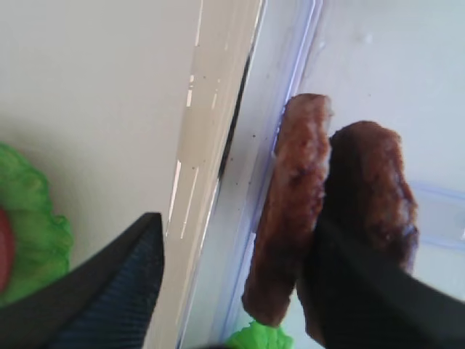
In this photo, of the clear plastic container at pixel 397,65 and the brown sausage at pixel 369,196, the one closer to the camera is the brown sausage.
